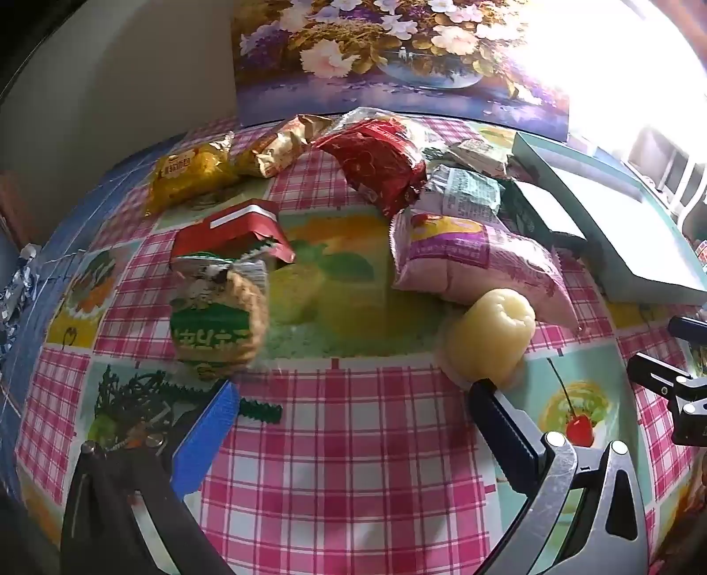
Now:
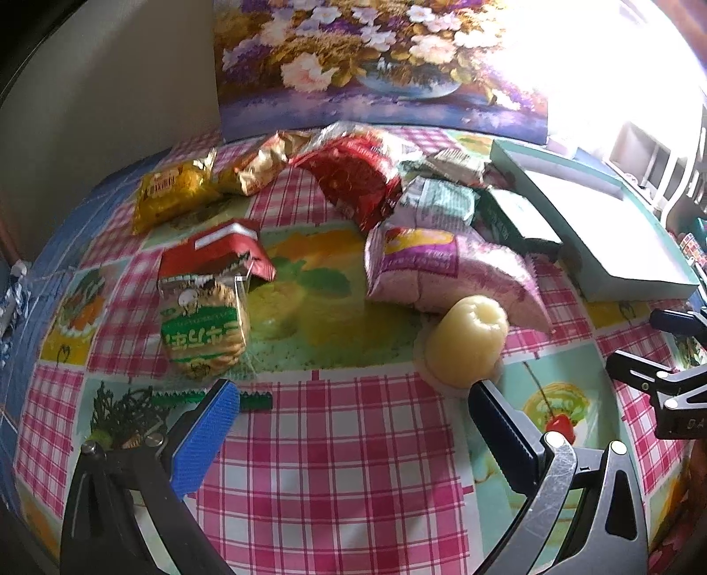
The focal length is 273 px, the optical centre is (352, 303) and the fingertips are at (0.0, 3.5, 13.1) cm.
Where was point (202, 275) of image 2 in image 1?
[216, 261]
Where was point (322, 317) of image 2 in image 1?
[343, 303]
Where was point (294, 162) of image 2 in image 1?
[316, 143]
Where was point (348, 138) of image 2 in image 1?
[372, 122]
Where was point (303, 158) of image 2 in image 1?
[326, 140]
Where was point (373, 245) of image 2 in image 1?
[397, 231]
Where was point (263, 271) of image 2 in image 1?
[282, 253]
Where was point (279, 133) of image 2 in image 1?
[298, 116]
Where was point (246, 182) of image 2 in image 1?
[264, 164]
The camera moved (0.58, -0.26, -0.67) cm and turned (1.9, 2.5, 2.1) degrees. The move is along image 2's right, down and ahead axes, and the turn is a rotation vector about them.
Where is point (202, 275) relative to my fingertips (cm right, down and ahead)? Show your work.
In image 1: (216, 261)
Lens distortion: too large to triangulate
Depth ~ 13.8 cm
Right of the camera ~ -8.6 cm
Down from the camera ~ -1.6 cm
Offset = (right, down, depth) - fingertips = (-8.6, -1.6, 13.8) - (0.0, 3.5, 13.1) = (-8.6, -5.1, 0.7) cm
Between the fingers? no
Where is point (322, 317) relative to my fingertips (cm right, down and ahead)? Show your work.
In image 1: (343, 303)
Lens distortion: small
With the camera's turn undone = (343, 303) rotated by (-1.9, -2.5, -2.1) degrees = (331, 313)
Disparity in x = 331 - 322 = 9 px, too small to triangulate
Depth ~ 15.0 cm
Right of the camera = (x - centre x) * depth / focal length = (322 - 352) * 15.0 / 273 = -1.6 cm
Down from the camera = (y - centre y) * depth / focal length = (317 - 303) * 15.0 / 273 = 0.8 cm
Offset = (right, down, depth) - fingertips = (-1.6, 0.8, 15.0) - (0.0, 3.5, 13.1) = (-1.6, -2.7, 1.9) cm
Between the fingers? no
